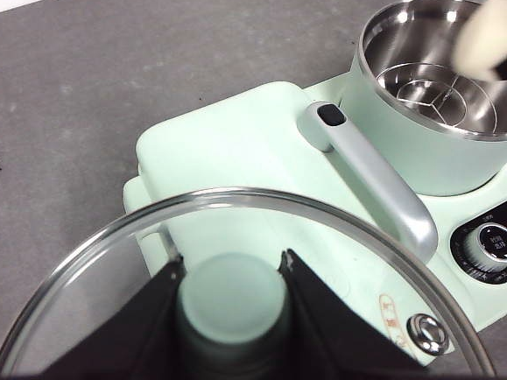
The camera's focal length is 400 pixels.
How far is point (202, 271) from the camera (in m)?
0.102
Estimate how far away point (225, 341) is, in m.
0.089
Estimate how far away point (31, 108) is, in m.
0.475
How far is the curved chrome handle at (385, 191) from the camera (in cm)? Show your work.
Actual size ≈ 13.5 cm
Opposite edges: (307, 107), (436, 246)
Apparent size = √((436 - 307)² + (246 - 107)²) = 190 px
Distance = focal length × actual size / apparent size = 400 × 13.5 / 190 = 28.4 cm
